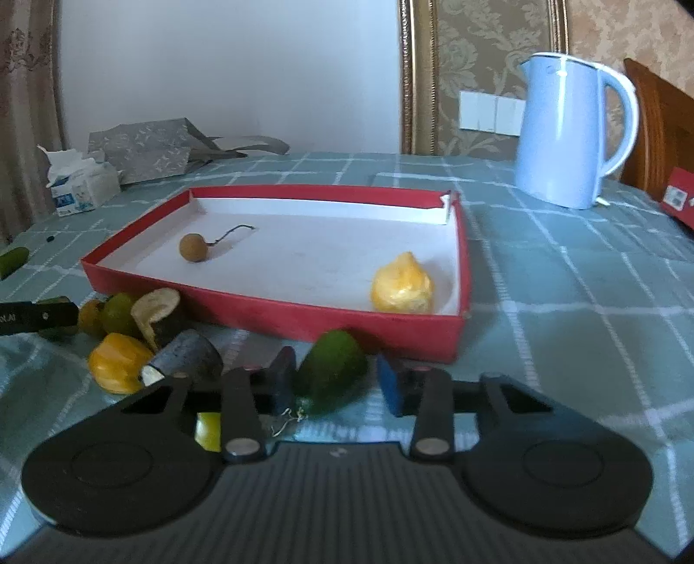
Q: After mirroring the image left-to-right, is the pale blue kettle on the left or right side?
A: Left.
Q: Suppose the wrist-camera picture is spun 180 degrees. Of the pale blue kettle or the green fruit at (333, 367), which ends up closer to the image's bottom?
A: The pale blue kettle.
Q: If a scanner moves across this frame left to right, which of the green fruit at (333, 367) or the pale blue kettle gets scanned earlier?
A: The green fruit.
Q: A robot must reject the incorrect claim about distance to the camera. Which does it reject: the green fruit at (333, 367) is nearer or the pale blue kettle is nearer?
A: The pale blue kettle is nearer.
Q: With image rows numbered from the top starting at zero, is the row number of the pale blue kettle larger than that of the green fruit at (333, 367)?
A: No.
Q: If the camera may only move in a straight line, which of the green fruit at (333, 367) or the pale blue kettle is the shorter trip to bump?
A: The green fruit.
